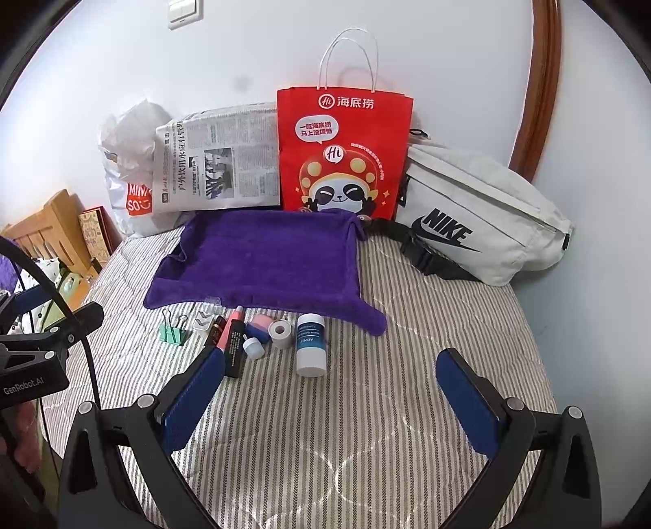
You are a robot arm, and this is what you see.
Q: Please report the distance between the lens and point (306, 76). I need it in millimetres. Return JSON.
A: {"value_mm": 372}
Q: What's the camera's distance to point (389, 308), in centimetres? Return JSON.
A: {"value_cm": 37.0}
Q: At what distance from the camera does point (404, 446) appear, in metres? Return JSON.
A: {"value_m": 0.228}
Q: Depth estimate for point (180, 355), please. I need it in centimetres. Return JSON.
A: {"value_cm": 29.5}
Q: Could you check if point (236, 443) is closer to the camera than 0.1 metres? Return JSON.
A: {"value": false}
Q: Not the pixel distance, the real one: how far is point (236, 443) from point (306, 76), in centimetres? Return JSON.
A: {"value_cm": 60.1}
